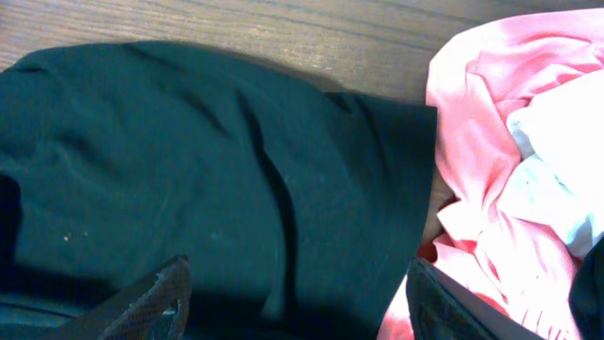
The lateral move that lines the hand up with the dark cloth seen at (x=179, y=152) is 95 millimetres to the left.
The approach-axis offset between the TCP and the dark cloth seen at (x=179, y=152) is 151 millimetres.
